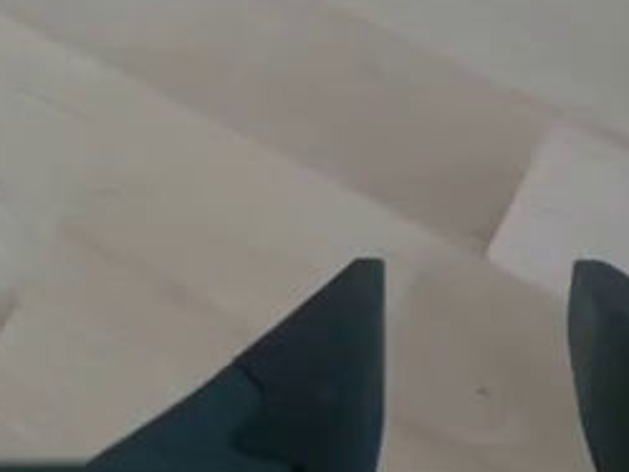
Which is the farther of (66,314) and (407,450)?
(66,314)

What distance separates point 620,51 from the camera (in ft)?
0.75

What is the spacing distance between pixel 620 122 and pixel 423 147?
5.7 cm

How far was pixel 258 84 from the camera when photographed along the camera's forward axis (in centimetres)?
24.8

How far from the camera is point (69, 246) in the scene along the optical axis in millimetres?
253

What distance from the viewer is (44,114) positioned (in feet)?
0.85

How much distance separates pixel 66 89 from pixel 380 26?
0.10m

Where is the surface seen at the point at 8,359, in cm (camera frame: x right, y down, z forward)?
(-8.7, 3.5, 25.2)

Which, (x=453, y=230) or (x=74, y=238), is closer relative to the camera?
(x=453, y=230)

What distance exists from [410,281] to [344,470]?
6.18 inches

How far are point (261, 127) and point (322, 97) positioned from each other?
0.066 feet

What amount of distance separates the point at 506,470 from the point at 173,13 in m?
0.17

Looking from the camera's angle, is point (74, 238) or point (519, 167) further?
point (74, 238)

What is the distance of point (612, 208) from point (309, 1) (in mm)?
110

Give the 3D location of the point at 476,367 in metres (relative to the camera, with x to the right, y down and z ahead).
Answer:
(0.045, 0.036, 0.225)

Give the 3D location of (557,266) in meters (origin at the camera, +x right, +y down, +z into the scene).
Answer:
(0.068, 0.008, 0.225)

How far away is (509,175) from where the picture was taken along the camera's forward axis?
230mm

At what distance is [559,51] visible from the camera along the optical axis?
232 mm

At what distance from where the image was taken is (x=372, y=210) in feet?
0.78

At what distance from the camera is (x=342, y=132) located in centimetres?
24.1

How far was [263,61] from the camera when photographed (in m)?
0.25
